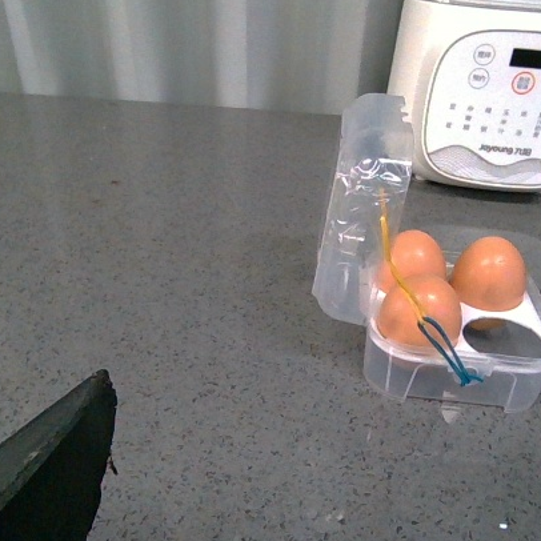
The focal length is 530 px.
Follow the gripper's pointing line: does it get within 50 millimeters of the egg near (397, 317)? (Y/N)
N
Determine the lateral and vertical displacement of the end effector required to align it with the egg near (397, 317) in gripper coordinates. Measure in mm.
right 50; down 85
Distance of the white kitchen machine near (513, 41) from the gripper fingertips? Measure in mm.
446
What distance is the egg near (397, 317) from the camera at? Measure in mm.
274
